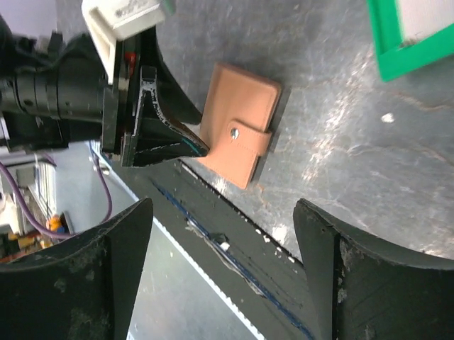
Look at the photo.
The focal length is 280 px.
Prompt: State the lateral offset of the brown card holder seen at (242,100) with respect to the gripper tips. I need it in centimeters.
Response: It's 1.9 centimeters right.

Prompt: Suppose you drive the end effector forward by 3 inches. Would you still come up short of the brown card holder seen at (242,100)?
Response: yes

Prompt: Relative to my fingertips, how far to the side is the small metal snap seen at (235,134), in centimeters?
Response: 1.3 centimeters right or so.

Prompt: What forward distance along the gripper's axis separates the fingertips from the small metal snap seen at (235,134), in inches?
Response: About 4.4 inches, forward only.

